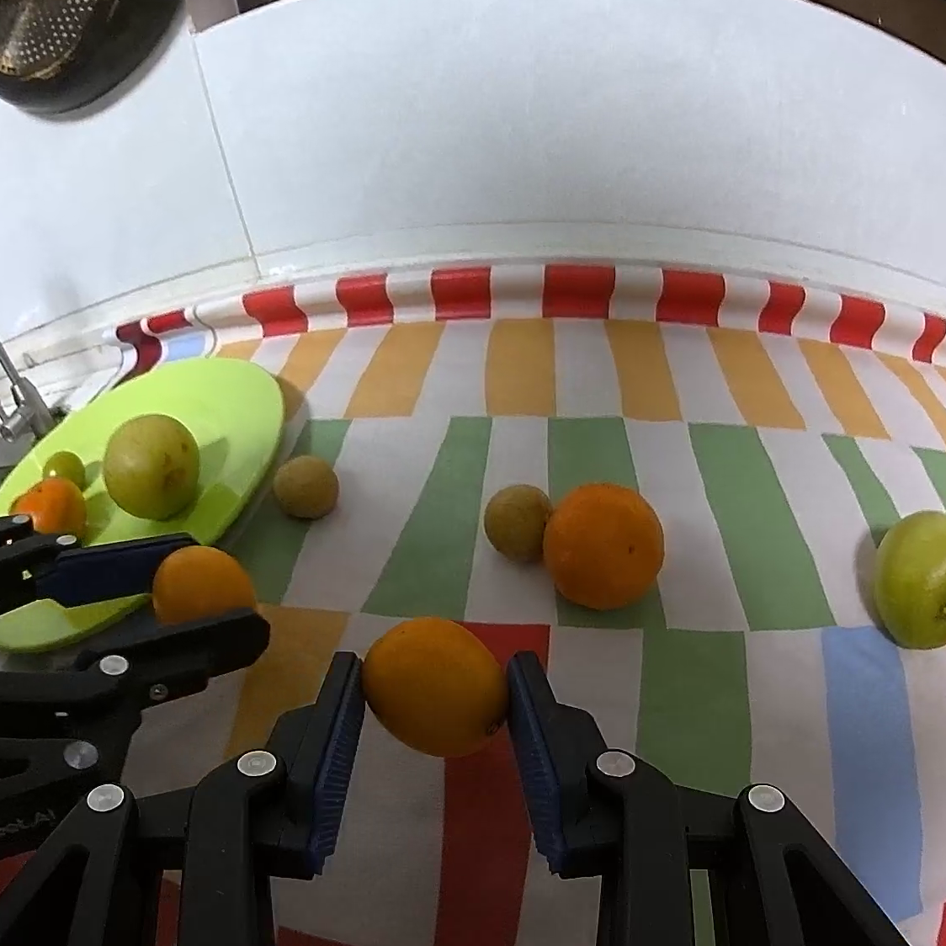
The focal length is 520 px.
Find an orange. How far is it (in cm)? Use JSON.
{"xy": [602, 537], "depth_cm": 15.1}
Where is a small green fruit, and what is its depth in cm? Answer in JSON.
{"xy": [302, 484], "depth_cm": 20.7}
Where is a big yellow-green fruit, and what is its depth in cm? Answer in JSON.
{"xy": [153, 450], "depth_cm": 20.4}
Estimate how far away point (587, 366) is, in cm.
27.2
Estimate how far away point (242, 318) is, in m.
0.346
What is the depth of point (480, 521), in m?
0.206
